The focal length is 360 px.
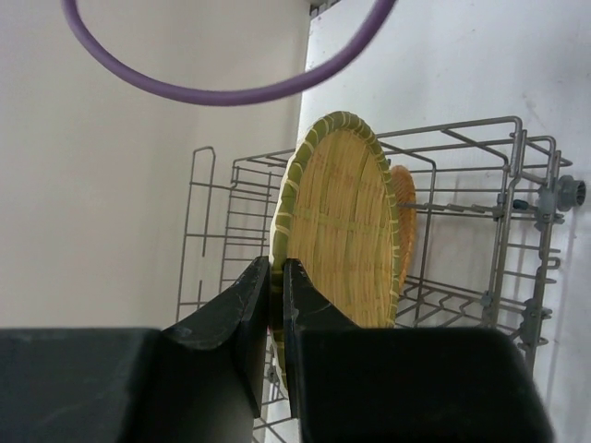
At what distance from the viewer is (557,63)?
1.281 ft

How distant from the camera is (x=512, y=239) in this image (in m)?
0.409

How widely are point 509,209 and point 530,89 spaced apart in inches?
9.36

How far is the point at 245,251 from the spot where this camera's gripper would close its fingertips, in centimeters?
55.9

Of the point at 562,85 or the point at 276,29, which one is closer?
the point at 562,85

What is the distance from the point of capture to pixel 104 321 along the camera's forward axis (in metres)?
0.610

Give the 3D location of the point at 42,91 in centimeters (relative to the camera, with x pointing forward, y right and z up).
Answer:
(54.2, -38.7, 20.5)

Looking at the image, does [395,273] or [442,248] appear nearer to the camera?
[395,273]

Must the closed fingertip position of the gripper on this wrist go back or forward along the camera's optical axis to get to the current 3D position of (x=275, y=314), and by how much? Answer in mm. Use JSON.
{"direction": "back", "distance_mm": 19}

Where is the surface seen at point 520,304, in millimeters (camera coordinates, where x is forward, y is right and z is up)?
(385, 240, -83)

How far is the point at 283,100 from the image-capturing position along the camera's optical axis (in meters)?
0.788

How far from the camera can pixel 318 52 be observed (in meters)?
0.756

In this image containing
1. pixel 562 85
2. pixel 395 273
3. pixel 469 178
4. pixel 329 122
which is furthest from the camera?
pixel 469 178

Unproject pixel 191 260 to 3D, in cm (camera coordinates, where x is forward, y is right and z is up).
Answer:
(65.7, -19.2, -6.2)

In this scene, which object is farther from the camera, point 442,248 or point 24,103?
point 24,103

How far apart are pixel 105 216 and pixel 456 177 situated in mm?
549

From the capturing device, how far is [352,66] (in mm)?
664

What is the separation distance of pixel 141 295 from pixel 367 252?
53.1cm

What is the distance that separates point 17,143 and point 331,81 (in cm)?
54.0

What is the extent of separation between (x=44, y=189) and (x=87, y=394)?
644 millimetres

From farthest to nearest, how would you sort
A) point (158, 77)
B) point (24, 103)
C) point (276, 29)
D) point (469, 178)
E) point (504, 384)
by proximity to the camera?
1. point (276, 29)
2. point (158, 77)
3. point (24, 103)
4. point (469, 178)
5. point (504, 384)

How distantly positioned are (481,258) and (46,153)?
2.097ft

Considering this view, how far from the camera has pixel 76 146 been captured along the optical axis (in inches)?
22.51

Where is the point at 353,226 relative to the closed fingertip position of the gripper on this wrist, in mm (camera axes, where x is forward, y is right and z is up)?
(75, 41, 16)

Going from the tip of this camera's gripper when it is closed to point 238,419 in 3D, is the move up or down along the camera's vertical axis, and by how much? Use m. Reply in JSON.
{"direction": "down", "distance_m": 0.022}

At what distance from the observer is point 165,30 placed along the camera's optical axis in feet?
2.095

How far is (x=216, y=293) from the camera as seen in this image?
2.255ft
